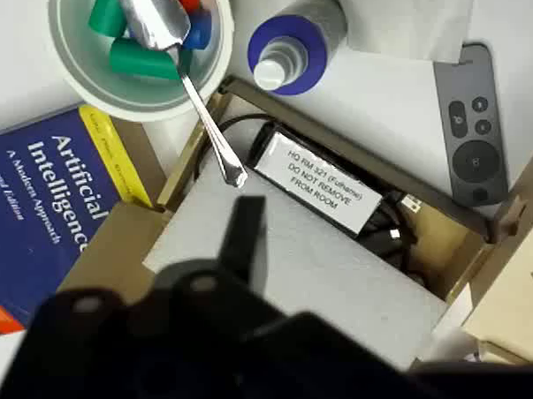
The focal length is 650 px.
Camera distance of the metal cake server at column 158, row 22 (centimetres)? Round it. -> Its depth is about 49 centimetres.
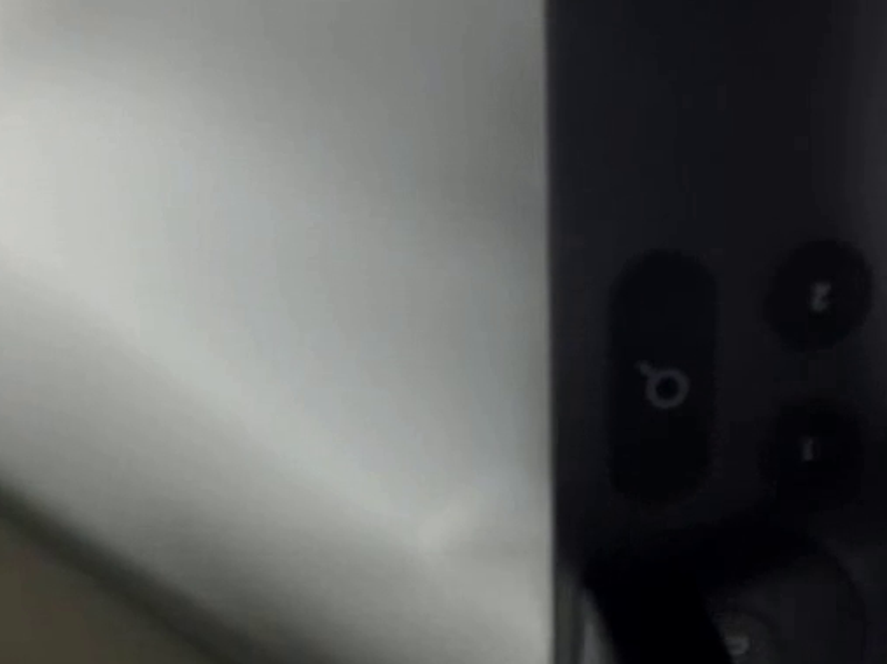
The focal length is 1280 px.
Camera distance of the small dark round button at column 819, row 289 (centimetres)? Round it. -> Its depth is about 15 centimetres.
